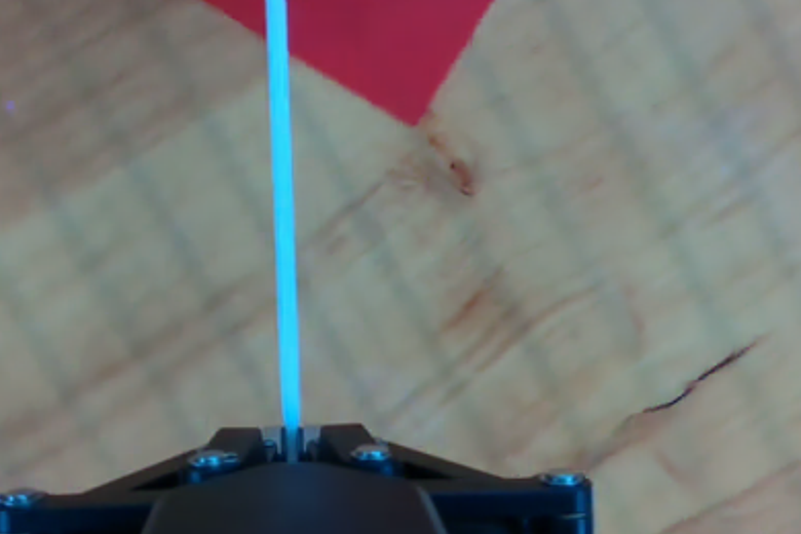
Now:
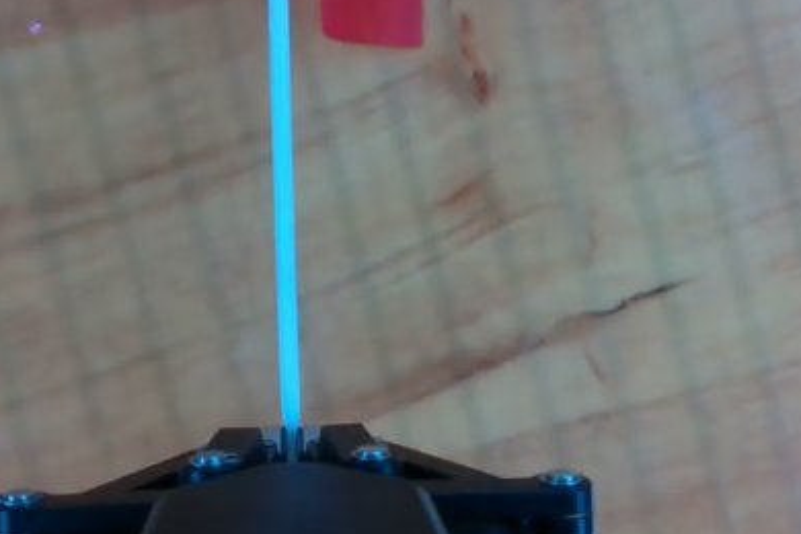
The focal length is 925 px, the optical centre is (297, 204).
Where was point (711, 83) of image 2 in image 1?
[734, 102]
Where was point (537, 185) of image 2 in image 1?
[554, 275]
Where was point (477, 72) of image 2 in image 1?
[453, 162]
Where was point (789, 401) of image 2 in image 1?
out of view
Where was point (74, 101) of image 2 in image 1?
out of view
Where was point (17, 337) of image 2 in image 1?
out of view
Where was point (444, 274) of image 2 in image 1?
[472, 404]
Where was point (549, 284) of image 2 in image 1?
[596, 385]
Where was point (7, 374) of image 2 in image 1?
out of view
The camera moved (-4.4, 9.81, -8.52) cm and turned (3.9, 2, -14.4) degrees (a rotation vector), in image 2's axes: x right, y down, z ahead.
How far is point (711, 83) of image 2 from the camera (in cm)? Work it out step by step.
In image 1: (734, 102)
Lens distortion: small
Corrected for the turn = (734, 102) rotated by (-3.9, -2, 14.4) degrees = (699, 272)
Parallax in y = 272 - 83 = 189 px
Pixels from centre = 272 - 204 = 68 px
Depth = (focal length * move down - pixels from centre * move ahead) / parallax = (925 * 9.81 - 68 * (-8.52)) / 189 = (9074.25 - (-579.36)) / 189 = 9653.61 / 189 = 51.1 cm
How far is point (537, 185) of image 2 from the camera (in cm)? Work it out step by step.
In image 1: (554, 275)
Lens distortion: small
Corrected for the turn = (554, 275) rotated by (-3.9, -2, 14.4) degrees = (489, 395)
Parallax in y = 395 - 185 = 210 px
Pixels from centre = 395 - 204 = 191 px
Depth = (focal length * move down - pixels from centre * move ahead) / parallax = (925 * 9.81 - 191 * (-8.52)) / 210 = (9074.25 - (-1627.32)) / 210 = 10701.57 / 210 = 51.0 cm
